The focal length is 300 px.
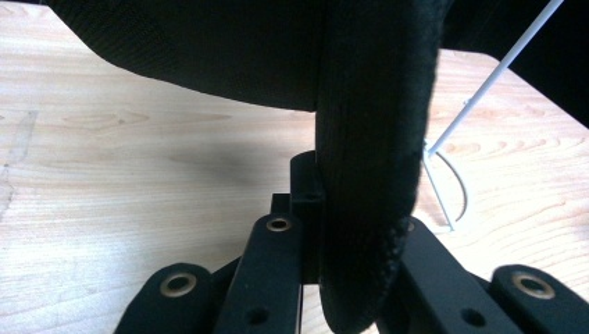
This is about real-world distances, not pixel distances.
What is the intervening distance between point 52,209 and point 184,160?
8.8 centimetres

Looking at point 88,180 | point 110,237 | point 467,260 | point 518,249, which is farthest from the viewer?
point 518,249

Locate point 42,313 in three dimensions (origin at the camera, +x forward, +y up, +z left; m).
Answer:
(0.151, -0.074, 0.127)

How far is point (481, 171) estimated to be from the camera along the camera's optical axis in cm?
32.7

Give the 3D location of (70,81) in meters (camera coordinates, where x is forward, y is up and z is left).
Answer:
(0.265, 0.076, 0.199)

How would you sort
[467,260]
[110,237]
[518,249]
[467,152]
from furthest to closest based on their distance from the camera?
[467,152]
[518,249]
[467,260]
[110,237]

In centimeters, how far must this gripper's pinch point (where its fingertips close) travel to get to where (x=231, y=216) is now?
12.2

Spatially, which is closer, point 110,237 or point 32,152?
point 110,237

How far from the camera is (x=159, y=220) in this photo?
0.655ft

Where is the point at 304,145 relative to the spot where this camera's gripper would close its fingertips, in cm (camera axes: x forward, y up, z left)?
(17.4, 2.3, 0.0)

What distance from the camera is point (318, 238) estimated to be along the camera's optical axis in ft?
0.28

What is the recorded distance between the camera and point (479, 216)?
0.28 meters

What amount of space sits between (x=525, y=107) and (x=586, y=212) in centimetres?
21.2

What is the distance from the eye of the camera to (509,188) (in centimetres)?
32.0

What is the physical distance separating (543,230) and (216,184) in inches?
12.19

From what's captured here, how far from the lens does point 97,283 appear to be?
166 mm

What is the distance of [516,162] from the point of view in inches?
14.13

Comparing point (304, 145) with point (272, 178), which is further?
point (304, 145)

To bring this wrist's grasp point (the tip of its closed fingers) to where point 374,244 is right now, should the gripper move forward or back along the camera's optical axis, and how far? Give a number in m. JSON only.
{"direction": "back", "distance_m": 0.057}

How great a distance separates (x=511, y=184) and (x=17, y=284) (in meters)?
0.42

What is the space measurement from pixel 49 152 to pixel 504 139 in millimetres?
483

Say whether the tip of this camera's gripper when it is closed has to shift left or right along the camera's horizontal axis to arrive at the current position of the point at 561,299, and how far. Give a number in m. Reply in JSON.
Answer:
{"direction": "right", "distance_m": 0.038}

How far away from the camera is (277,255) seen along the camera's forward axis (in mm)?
65

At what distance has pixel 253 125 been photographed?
28.7cm

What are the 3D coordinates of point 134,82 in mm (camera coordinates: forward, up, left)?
(285, 80, 153)

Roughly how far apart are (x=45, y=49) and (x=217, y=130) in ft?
0.61

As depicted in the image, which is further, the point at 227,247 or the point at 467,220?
the point at 467,220
